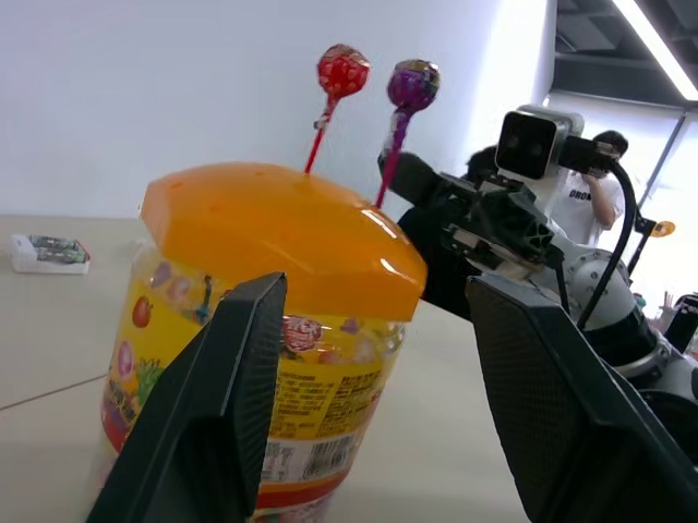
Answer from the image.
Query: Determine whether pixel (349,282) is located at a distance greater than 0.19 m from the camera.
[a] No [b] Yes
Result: a
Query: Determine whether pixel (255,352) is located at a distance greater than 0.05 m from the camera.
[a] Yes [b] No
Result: a
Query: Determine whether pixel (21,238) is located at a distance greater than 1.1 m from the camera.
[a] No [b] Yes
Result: a
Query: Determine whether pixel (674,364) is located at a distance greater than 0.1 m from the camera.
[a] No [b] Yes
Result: b
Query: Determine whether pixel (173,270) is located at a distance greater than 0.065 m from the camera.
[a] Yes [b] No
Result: a
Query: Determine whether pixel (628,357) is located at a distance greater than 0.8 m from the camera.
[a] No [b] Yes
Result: a
